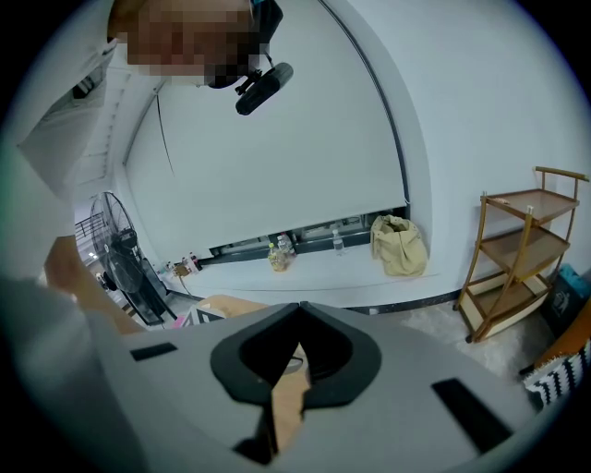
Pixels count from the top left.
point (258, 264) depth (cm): 113.8
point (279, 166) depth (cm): 77.4
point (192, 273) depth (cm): 140.4
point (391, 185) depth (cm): 65.4
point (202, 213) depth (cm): 109.3
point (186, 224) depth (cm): 122.1
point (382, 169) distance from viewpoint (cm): 63.6
